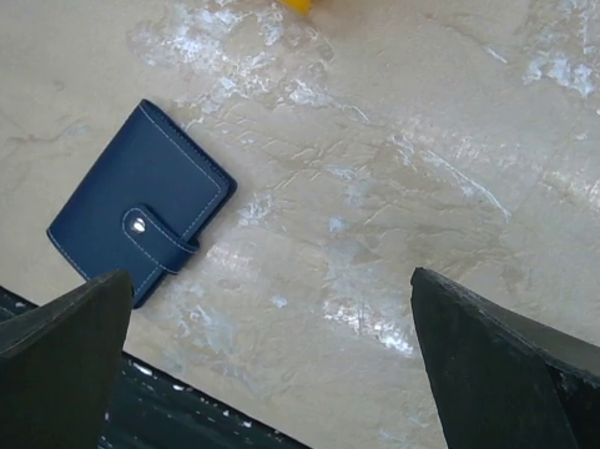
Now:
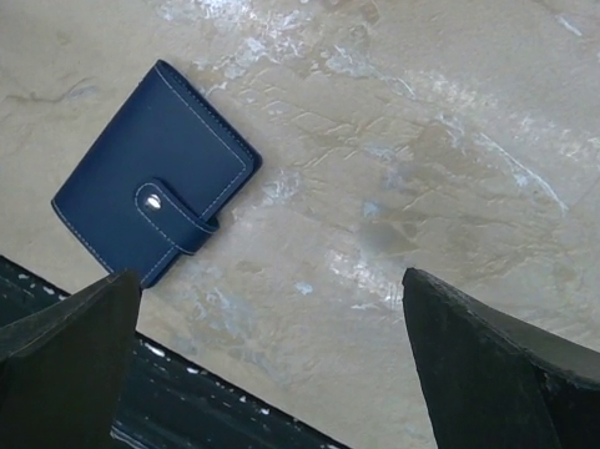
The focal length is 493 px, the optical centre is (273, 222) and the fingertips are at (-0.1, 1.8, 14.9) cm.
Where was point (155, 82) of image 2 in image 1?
[139, 119]
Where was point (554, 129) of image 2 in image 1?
[491, 144]
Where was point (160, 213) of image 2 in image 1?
[145, 236]
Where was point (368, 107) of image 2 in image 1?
[328, 133]
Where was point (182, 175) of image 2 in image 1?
[164, 200]
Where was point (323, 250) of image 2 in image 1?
[295, 264]
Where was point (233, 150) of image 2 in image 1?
[209, 175]
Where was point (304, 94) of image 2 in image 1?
[272, 124]
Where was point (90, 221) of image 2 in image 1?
[82, 246]
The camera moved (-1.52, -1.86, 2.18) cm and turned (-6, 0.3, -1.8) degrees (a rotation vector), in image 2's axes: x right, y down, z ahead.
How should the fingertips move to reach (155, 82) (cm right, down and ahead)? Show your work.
Match in image 1: (139, 119)
Lens distortion: small
With the camera's turn undone = (139, 119) rotated by (6, -0.3, 1.8) degrees = (137, 59)
Parallax in y = 59 − 82 = -23 px
Pixels from centre = 59 − 222 = -163 px
Depth = (focal length × move down − pixels from centre × move ahead) ÷ parallax = (493 × (-1.86) − (-163) × 2.18) ÷ (-23) = (-916.98 − (-355.34)) ÷ (-23) = -561.64 ÷ (-23) = 24.4 cm
Right of the camera = (x − centre x) × depth ÷ focal length = (155 − 273) × 24.4 ÷ 493 = -5.8 cm
Down from the camera = (y − centre y) × depth ÷ focal length = (82 − 222) × 24.4 ÷ 493 = -6.9 cm
From the fingertips = (right, down, depth) − fingertips = (-5.8, -6.9, 24.4) − (-0.1, 1.8, 14.9) = (-5.7, -8.7, 9.5) cm
Between the fingers? no
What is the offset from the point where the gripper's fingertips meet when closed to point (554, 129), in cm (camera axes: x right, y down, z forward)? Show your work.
Match in image 1: (491, 144)
Lens distortion: small
With the camera's turn undone = (491, 144) rotated by (6, -0.3, 1.8) degrees = (496, 97)
Parallax in x = 496 − 554 = -58 px
Pixels from centre = 496 − 273 = 223 px
Depth = (focal length × move right − pixels from centre × move ahead) ÷ parallax = (493 × (-1.52) − 223 × 2.18) ÷ (-58) = (-749.36 − 486.14) ÷ (-58) = -1235.5 ÷ (-58) = 21.3 cm
Right of the camera ≈ 12.3 cm
Down from the camera ≈ -4.1 cm
From the fingertips = (right, down, depth) − fingertips = (12.3, -4.1, 21.3) − (-0.1, 1.8, 14.9) = (12.4, -5.9, 6.4) cm
Between the fingers? no
